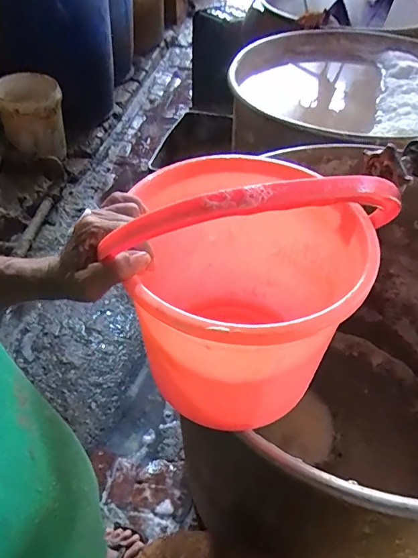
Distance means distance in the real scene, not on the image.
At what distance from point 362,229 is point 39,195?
6.898 ft

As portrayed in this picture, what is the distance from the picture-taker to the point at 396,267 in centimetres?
127.9

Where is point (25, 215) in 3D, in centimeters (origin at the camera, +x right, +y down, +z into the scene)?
(-90.3, -31.2, 215.8)

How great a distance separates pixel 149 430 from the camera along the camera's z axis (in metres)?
1.472

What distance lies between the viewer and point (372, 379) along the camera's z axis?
1.473 metres

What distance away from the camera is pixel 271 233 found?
0.623 meters

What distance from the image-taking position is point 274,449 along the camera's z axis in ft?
1.838

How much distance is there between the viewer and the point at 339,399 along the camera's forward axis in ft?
4.725

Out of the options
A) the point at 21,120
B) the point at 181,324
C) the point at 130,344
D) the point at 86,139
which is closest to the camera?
the point at 181,324

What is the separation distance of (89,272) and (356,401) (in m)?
1.258

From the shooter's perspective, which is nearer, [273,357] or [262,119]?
[273,357]

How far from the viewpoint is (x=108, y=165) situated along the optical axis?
266.7 cm

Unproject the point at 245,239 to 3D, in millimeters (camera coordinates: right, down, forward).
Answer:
(55, -60, 662)

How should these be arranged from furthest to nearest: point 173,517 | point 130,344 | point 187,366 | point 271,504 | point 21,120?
point 21,120 > point 130,344 > point 173,517 > point 271,504 > point 187,366

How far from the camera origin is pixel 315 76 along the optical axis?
2.484m

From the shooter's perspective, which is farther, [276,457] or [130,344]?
[130,344]

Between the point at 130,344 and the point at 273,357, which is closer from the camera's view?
the point at 273,357

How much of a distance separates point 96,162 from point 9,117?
55.8cm

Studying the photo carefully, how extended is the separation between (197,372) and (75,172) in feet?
7.812

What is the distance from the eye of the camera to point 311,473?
544 mm

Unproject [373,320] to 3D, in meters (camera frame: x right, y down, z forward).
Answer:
(0.546, 0.139, 1.454)

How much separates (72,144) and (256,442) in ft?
8.125

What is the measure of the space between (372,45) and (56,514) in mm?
1928
